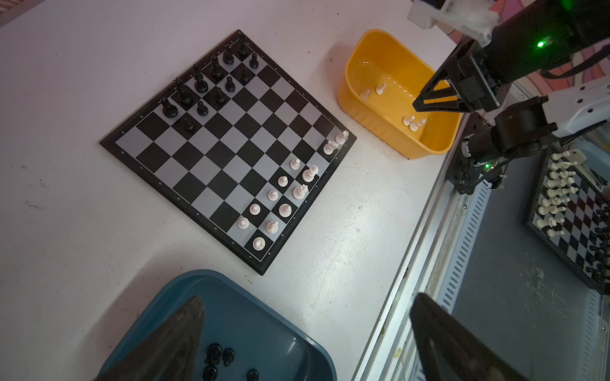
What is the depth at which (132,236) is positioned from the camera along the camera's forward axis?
294mm

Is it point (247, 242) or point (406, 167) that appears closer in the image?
point (247, 242)

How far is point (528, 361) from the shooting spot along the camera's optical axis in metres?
0.423

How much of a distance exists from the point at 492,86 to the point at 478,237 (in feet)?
1.147

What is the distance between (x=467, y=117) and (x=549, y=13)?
1.286ft

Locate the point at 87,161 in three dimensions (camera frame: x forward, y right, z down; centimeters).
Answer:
(29.8, -30.5, -3.4)

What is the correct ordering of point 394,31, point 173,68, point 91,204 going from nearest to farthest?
1. point 91,204
2. point 173,68
3. point 394,31

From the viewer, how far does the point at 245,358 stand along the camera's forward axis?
299mm

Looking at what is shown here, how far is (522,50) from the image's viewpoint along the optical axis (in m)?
0.202

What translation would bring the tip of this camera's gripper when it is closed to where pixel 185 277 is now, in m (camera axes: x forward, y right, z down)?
(0.152, -0.138, 0.047)

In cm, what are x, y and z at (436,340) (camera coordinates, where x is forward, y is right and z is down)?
(7.3, 4.5, 4.9)

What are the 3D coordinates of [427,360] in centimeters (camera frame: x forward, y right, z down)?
(8.0, 4.6, 6.1)

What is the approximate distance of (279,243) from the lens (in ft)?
1.079

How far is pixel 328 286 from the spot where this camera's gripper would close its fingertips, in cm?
28.1

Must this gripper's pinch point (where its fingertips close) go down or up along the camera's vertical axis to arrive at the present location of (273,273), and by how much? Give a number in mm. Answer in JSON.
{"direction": "down", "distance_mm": 76}

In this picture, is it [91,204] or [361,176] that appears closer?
[91,204]

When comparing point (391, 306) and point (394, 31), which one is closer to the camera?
point (391, 306)

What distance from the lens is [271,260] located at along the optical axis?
0.321 metres

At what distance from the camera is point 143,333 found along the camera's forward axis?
0.842ft

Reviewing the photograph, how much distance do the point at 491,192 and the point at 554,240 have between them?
16.8 centimetres

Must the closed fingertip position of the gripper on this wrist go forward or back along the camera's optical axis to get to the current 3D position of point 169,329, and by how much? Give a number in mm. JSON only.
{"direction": "back", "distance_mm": 19}

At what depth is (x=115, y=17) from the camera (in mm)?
347

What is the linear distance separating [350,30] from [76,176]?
1.805 feet

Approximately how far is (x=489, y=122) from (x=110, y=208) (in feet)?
2.581

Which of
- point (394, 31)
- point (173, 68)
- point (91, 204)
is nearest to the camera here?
point (91, 204)

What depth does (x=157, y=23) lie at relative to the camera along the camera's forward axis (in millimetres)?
363

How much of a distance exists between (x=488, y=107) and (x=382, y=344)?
0.359 meters
